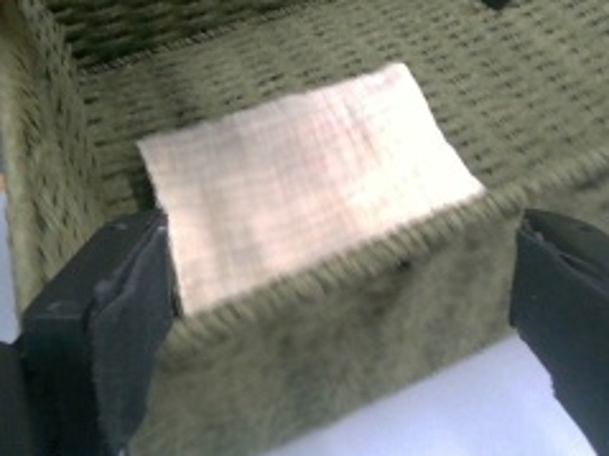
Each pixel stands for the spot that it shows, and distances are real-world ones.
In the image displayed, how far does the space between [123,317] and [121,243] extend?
0.046 feet

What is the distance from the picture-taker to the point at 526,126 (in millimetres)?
298

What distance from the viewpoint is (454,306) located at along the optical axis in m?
0.17

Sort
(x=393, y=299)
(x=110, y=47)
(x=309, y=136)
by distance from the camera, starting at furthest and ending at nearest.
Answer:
1. (x=110, y=47)
2. (x=309, y=136)
3. (x=393, y=299)

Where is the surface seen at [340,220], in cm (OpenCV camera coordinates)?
(1.6, -0.4, 25.1)

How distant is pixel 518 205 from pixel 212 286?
14.4cm

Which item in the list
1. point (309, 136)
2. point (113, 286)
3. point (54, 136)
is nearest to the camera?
point (113, 286)

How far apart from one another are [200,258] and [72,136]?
0.269ft

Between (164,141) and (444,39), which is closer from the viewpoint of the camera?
(164,141)

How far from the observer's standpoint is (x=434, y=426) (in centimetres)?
21.6

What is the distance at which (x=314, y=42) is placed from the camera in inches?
13.77

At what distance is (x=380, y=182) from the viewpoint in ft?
0.85

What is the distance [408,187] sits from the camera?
0.836ft

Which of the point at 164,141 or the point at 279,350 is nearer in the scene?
the point at 279,350

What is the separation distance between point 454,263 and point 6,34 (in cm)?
16.2

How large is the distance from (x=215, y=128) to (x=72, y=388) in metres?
0.22

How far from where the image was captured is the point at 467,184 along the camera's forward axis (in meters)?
0.25

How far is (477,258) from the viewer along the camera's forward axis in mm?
147

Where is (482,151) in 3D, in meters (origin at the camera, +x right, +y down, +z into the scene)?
(0.093, -0.040, 0.289)

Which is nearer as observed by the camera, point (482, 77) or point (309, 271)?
point (309, 271)

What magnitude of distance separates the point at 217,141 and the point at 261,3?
137 millimetres

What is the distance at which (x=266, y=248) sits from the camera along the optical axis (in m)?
0.25

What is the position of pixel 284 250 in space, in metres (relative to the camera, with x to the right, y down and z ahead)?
(-0.009, 0.010, 0.246)
